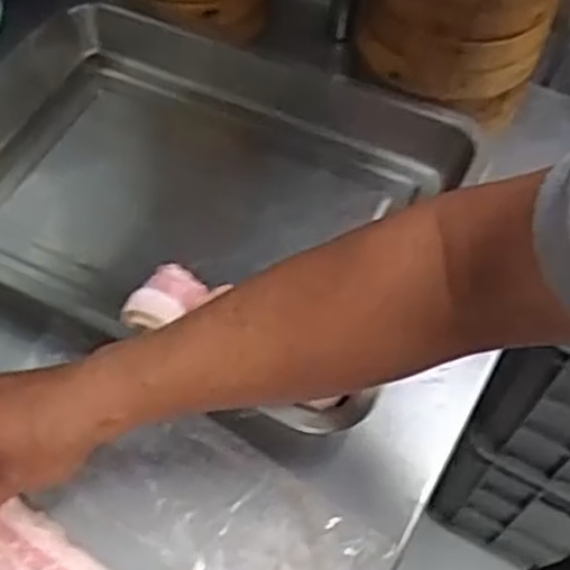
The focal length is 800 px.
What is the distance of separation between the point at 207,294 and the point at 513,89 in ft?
0.979

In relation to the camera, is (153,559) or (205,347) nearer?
(205,347)

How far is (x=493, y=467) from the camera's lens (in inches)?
44.45

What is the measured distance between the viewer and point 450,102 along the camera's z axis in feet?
2.114

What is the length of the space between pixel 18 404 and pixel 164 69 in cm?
35.5

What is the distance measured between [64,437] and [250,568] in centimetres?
14.3

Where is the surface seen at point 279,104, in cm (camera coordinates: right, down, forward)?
(-0.5, -14.6, 65.7)

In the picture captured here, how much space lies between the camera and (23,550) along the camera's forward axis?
461 millimetres

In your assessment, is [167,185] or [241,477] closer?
[241,477]

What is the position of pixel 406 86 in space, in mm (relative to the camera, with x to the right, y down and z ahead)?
(93, -153, 638)

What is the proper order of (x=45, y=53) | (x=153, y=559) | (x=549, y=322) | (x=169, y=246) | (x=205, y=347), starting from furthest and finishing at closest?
(x=45, y=53) > (x=169, y=246) > (x=153, y=559) > (x=205, y=347) > (x=549, y=322)

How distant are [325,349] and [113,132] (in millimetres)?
356

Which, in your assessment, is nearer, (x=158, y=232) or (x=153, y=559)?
(x=153, y=559)

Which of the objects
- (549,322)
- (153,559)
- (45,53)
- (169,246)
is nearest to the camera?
(549,322)

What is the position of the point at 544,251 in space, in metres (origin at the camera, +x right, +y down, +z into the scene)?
(0.101, -0.013, 0.325)

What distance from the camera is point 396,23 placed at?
58.8 cm

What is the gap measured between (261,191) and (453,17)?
0.184 metres

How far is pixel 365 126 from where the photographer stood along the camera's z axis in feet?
2.151

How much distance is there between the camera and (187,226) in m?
0.618

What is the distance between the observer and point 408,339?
397mm

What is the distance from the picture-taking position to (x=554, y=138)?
68.1 centimetres

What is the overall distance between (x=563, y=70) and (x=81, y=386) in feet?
1.734

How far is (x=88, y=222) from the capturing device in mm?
610
